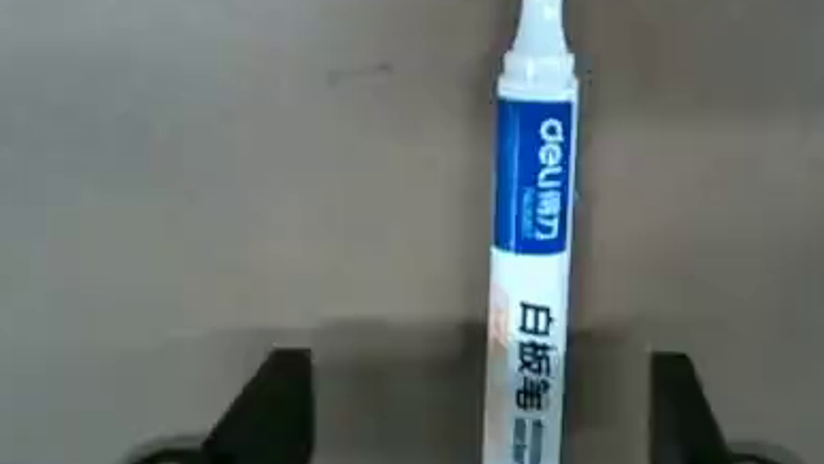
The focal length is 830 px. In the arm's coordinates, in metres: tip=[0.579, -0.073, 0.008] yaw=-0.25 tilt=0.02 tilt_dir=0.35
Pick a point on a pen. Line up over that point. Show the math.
Pen: pixel (529, 296)
Where the gripper would land: (483, 383)
Offset right in the image ≈ 0.008 m
Offset up in the image ≈ 0.020 m
Image right, in the arm's axes = (cos(yaw), sin(yaw)) = (cos(-0.25), sin(-0.25)) = (0.969, -0.247)
Image up, in the arm's axes = (-sin(yaw), cos(yaw)) = (0.247, 0.969)
Move = offset right × image right + offset up × image up = 0.008 × (0.969, -0.247) + 0.020 × (0.247, 0.969) = (0.013, 0.017) m
Target = tip + move = (0.579, -0.073) + (0.013, 0.017) = (0.592, -0.056) m
Length of the move = √(0.013² + 0.017²) = 0.021 m
Lined up before the move (within 0.02 m)? 0.021 ≥ 0.02, so no
